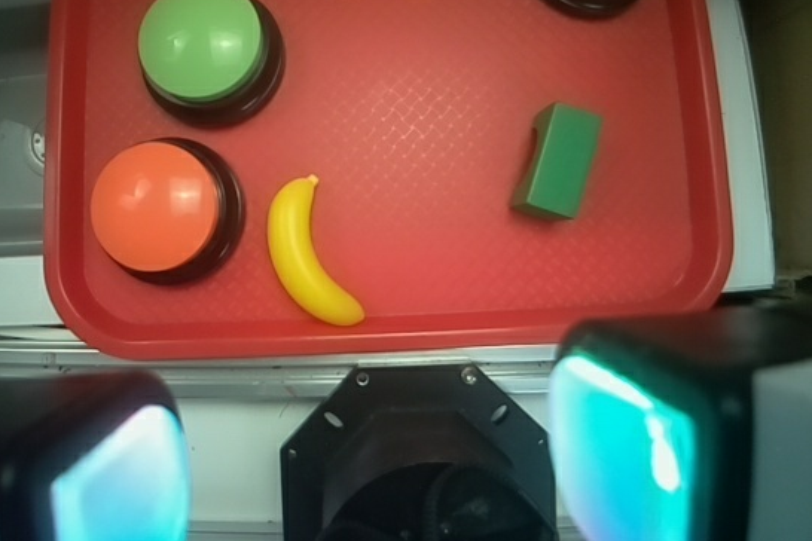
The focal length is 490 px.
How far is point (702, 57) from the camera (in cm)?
29.0
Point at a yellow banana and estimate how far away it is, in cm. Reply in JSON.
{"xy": [301, 272], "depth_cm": 27.1}
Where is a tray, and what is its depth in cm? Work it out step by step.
Location: (411, 97)
Edge pixels: (48, 122), (715, 92)
Size in the image = √((715 − 48)² + (122 − 92)²) = 668 px
Physical size ≈ 40.4 cm
Distance = focal length × physical size / size in the image = 490 × 40.4 / 668 = 29.6 cm
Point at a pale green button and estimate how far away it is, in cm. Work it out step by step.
Location: (203, 31)
Edge pixels: (139, 41), (262, 41)
Size in the image = 262 − 139 = 123 px
Physical size ≈ 6.8 cm
Distance = focal length × physical size / size in the image = 490 × 6.8 / 123 = 27.1 cm
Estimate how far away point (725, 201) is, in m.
0.283
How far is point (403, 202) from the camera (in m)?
0.292
